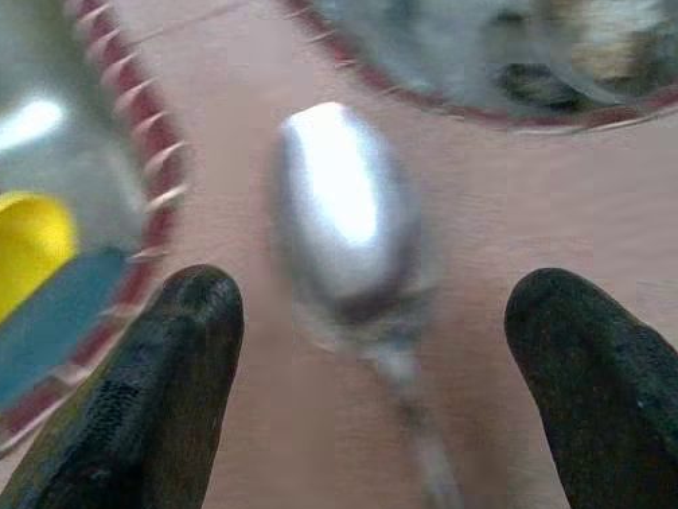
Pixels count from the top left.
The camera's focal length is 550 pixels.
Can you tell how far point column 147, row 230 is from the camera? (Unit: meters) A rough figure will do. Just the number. 0.17
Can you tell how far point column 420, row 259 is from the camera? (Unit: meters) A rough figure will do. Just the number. 0.14
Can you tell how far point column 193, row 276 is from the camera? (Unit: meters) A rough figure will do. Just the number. 0.10
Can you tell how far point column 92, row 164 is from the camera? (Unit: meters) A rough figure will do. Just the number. 0.37
